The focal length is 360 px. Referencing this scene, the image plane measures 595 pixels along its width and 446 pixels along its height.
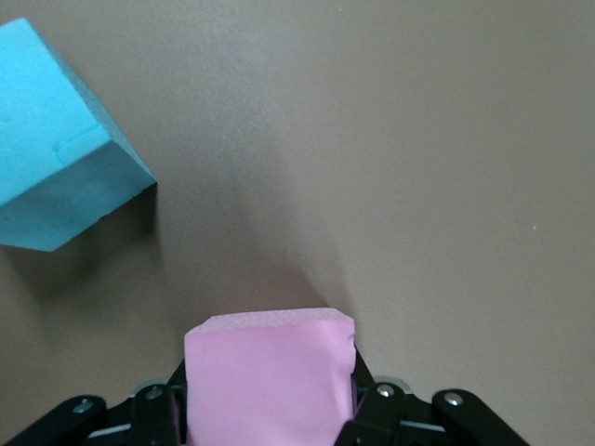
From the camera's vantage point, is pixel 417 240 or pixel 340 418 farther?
pixel 417 240

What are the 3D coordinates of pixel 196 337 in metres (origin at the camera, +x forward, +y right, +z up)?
(0.123, -0.035, -0.039)

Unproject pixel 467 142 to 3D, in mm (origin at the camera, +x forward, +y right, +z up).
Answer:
(211, 99, 48)

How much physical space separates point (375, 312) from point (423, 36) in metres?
0.169

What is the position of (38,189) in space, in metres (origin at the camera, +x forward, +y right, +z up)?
(0.126, -0.092, 0.013)

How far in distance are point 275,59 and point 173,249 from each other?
121 millimetres

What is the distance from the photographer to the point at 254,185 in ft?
0.630

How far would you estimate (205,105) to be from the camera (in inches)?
7.73

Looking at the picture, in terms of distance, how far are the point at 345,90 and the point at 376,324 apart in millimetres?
132

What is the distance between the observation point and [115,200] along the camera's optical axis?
6.79 inches

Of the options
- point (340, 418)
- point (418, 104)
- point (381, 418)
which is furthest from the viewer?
point (418, 104)

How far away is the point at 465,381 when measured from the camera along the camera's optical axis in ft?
0.617

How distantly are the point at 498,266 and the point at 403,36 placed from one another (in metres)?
0.147

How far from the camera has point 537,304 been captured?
0.200 metres

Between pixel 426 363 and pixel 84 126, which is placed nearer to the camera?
pixel 84 126

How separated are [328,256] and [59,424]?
12.9 cm

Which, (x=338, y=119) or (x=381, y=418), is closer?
(x=381, y=418)

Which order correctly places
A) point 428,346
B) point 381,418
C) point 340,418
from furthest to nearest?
point 428,346 > point 340,418 > point 381,418

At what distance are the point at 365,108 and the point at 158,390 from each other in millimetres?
173

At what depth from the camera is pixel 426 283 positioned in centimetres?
19.4

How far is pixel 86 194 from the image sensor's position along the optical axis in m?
0.150

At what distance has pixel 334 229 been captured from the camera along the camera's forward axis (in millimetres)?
193

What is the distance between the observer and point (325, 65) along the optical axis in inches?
8.21
